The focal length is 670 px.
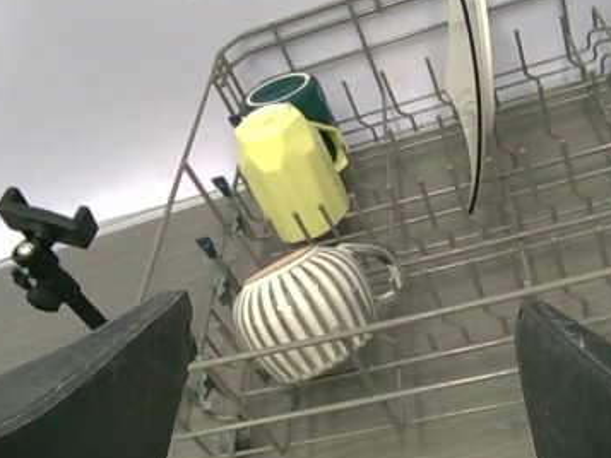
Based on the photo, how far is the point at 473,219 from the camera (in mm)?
617

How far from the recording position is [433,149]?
0.716 metres

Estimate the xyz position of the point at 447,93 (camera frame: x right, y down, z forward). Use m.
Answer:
(0.157, -0.149, 0.728)

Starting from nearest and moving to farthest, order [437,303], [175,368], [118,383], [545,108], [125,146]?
[118,383] < [175,368] < [437,303] < [545,108] < [125,146]

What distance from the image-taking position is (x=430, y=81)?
761mm

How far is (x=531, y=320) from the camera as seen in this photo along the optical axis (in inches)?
5.18

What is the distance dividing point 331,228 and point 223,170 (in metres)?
0.270

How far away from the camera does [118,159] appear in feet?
2.774

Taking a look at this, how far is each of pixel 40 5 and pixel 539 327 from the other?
71.6 centimetres

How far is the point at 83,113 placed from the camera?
0.801 metres

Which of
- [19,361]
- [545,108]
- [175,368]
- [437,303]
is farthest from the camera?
[19,361]

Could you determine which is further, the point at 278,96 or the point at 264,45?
the point at 264,45

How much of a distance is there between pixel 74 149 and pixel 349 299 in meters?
0.507

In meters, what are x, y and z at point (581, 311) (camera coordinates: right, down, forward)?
(0.215, 0.065, 0.505)

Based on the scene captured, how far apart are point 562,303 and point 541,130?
0.229 m

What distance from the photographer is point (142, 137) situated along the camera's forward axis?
82.2 cm

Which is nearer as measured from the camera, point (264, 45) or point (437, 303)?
point (437, 303)

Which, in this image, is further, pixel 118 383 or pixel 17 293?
pixel 17 293

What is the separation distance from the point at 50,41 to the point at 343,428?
1.695ft

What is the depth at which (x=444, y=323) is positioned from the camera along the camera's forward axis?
553 millimetres

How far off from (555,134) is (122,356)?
62.8 cm

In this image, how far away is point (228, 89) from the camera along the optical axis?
0.748 metres

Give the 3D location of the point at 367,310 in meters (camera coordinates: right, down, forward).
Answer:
(0.044, 0.057, 0.467)
